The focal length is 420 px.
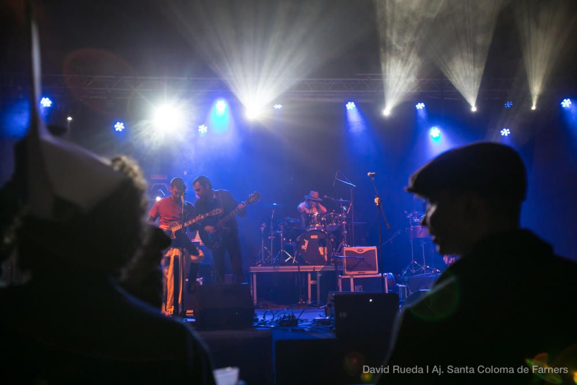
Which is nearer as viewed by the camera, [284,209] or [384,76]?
[384,76]

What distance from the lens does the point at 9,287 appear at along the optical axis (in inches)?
44.5

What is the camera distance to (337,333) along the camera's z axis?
4.97 meters

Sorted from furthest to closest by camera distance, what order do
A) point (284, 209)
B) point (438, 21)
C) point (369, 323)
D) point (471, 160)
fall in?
point (284, 209) → point (438, 21) → point (369, 323) → point (471, 160)

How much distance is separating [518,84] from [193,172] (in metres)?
9.39

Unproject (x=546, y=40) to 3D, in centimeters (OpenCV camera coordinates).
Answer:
(591, -349, 971)

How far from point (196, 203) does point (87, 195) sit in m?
7.69

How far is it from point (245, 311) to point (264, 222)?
23.7 ft

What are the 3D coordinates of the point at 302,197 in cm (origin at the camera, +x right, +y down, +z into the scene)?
(44, 15, 1376)

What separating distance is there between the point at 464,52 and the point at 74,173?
34.7ft

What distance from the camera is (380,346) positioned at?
501 cm

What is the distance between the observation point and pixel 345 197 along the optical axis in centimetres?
1352

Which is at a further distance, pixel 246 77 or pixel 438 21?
pixel 246 77

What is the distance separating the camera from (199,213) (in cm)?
855

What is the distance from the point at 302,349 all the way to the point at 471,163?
12.0ft

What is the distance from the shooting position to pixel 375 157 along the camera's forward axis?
13.5m

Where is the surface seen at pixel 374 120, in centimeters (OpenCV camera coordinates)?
(269, -227, 1333)

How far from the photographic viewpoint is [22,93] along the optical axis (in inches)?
122

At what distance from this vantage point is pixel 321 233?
37.0ft

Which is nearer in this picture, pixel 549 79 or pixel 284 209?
pixel 549 79

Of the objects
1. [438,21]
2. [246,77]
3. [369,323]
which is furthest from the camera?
[246,77]

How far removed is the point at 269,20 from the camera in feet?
28.2

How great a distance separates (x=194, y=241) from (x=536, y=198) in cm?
961
